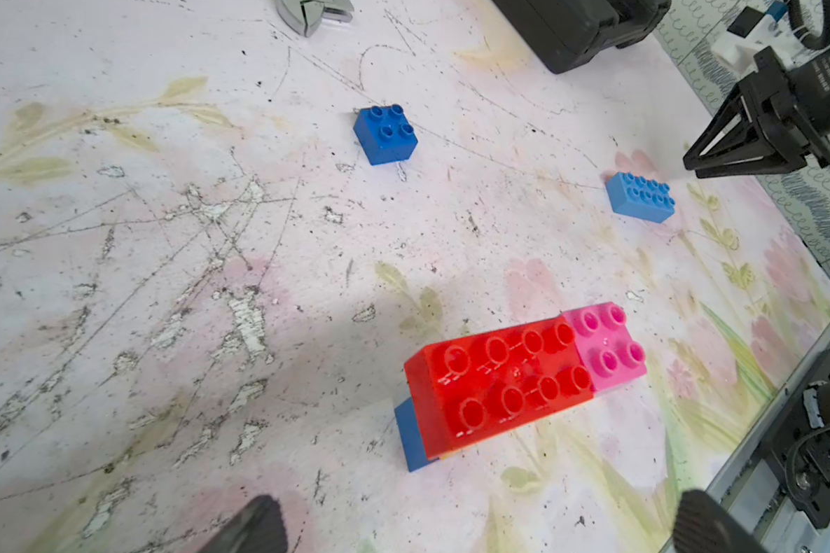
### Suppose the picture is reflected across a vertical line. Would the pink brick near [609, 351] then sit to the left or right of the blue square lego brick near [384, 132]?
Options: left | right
left

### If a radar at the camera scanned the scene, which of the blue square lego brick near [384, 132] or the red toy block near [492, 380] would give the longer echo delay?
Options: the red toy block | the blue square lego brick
the blue square lego brick

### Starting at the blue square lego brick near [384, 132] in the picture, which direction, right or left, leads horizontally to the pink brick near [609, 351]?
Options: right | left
right

